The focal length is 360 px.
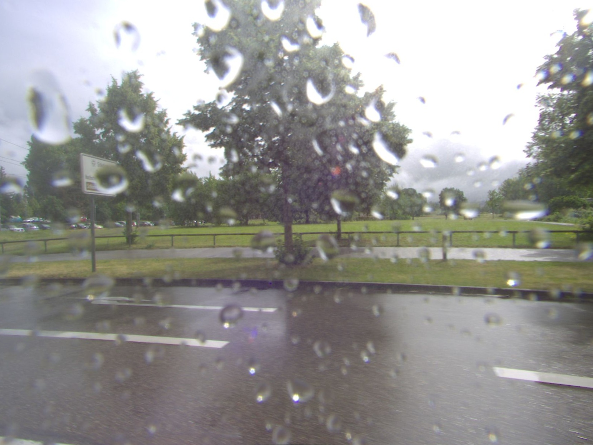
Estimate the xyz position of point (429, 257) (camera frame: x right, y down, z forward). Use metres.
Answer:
(4.76, 1.19, 13.04)

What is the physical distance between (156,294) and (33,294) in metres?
2.75

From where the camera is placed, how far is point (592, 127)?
8.85 m

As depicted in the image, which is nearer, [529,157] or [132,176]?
[529,157]

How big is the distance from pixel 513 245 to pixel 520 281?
8205 mm

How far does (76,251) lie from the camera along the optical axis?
18.9 metres

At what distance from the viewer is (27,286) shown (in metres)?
9.17

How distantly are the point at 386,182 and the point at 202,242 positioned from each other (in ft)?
34.9

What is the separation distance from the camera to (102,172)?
11413mm

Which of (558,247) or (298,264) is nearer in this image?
(298,264)

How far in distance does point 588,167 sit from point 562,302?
3.39 m

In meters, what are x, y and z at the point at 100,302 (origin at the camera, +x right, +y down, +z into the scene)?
(-3.85, 1.50, 7.07)

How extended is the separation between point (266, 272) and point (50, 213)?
265ft

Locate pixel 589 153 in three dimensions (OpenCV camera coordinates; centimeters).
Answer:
(694, -157, 874)

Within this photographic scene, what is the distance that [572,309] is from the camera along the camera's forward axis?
6056mm

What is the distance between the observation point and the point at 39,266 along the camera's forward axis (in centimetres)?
1204

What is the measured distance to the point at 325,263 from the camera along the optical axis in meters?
11.8

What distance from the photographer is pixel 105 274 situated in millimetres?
9969

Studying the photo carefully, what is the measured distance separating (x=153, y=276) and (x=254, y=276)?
2842 mm

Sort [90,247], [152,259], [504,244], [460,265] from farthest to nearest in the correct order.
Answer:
[90,247], [504,244], [152,259], [460,265]

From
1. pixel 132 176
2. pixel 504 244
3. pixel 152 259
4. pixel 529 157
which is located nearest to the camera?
pixel 152 259

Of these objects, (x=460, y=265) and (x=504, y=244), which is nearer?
(x=460, y=265)

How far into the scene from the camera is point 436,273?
976cm
